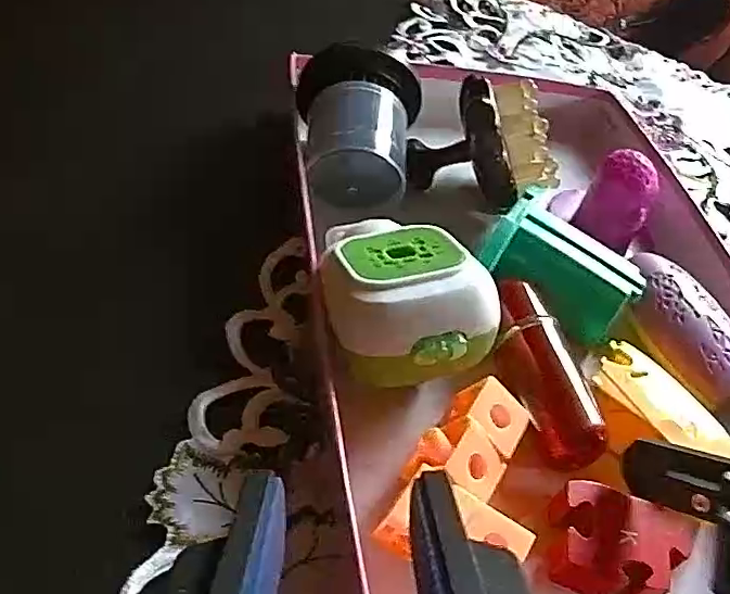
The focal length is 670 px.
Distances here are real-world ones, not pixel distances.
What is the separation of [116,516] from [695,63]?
73.1 centimetres

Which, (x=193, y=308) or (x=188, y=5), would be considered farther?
(x=188, y=5)

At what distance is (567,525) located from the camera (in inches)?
7.71

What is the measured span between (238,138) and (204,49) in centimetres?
9.8

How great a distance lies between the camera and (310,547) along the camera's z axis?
0.185 m

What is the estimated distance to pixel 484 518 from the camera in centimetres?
17.5

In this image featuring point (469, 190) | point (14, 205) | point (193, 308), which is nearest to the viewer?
point (193, 308)

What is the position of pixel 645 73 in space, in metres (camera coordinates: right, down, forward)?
(0.222, -0.176, 0.473)

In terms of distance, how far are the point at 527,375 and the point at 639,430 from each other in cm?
4.3

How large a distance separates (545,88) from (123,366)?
268 millimetres

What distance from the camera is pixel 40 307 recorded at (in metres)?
0.227

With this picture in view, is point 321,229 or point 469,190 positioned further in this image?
point 469,190

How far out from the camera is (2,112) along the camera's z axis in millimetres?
306

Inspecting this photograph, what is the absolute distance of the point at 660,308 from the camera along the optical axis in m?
0.248

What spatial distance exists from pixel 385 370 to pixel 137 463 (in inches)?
3.22

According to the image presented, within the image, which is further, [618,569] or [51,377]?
[51,377]

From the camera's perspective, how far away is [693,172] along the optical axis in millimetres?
382

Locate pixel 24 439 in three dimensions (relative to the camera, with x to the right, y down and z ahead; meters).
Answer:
(-0.109, 0.045, 0.191)

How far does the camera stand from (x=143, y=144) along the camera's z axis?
301 millimetres

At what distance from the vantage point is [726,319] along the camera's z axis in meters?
0.243

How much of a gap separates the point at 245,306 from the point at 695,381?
0.571ft

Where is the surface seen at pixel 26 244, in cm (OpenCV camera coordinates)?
(-13.7, -2.2, 24.6)

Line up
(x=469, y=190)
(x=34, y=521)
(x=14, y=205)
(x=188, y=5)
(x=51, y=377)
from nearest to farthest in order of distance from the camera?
(x=34, y=521) < (x=51, y=377) < (x=14, y=205) < (x=469, y=190) < (x=188, y=5)
